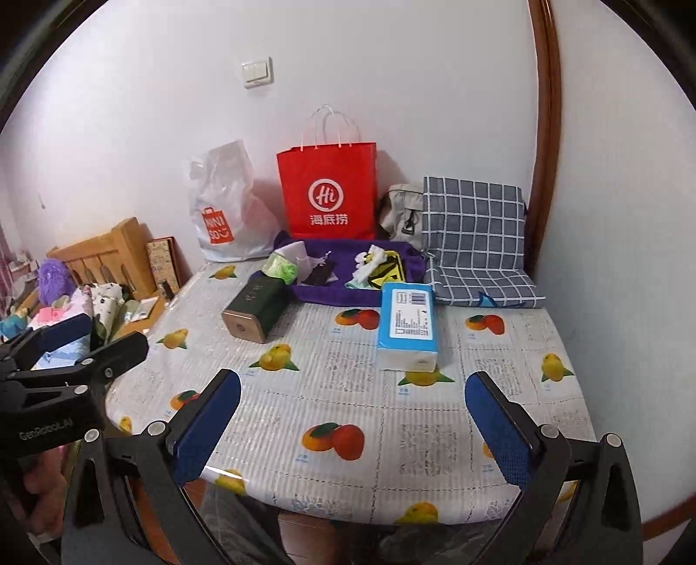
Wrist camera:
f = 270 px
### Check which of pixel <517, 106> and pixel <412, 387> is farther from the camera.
pixel <517, 106>

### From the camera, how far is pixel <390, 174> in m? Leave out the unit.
0.684

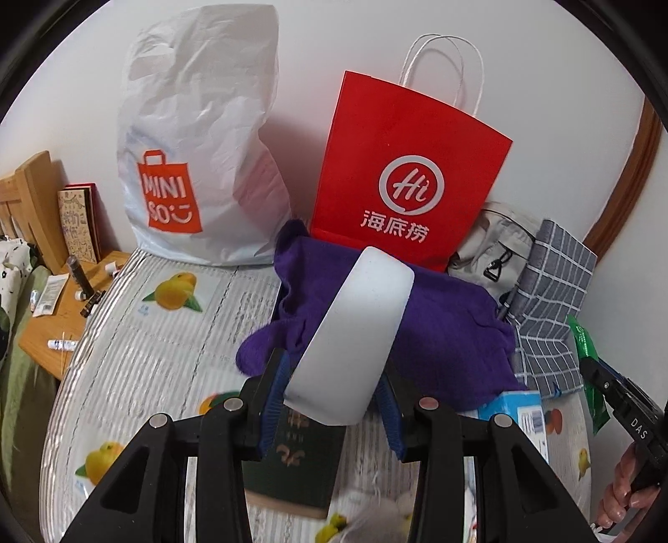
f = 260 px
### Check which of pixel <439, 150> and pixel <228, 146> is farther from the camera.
pixel <439, 150>

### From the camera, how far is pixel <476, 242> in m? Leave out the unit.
0.377

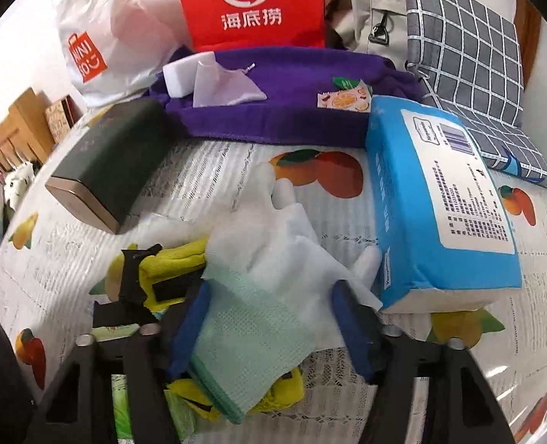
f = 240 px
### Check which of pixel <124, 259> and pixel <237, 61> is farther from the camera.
pixel <237, 61>

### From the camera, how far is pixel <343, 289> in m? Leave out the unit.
0.099

